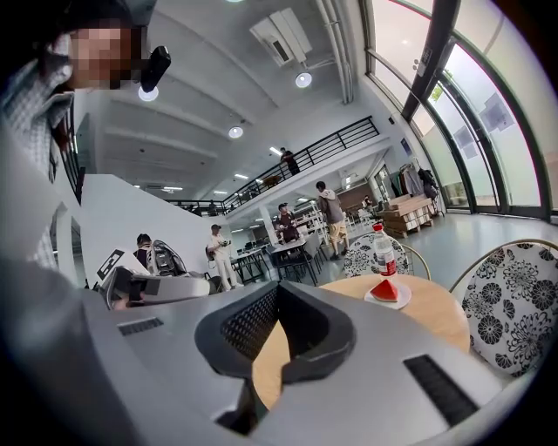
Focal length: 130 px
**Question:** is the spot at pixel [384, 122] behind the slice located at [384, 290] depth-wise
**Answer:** Yes

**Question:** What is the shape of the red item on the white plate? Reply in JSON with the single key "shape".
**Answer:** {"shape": "triangular"}

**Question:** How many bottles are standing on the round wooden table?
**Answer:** There is one bottle on the round wooden table.

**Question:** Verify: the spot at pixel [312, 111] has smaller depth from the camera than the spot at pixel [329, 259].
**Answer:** No

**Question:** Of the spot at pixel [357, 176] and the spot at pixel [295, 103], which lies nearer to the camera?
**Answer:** The closer one is the spot at pixel [295, 103].

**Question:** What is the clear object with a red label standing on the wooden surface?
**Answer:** A plastic bottle

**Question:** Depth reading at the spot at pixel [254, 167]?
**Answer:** Roughly 5.41 m.

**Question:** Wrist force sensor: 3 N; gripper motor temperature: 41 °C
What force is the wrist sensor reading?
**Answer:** 3 N

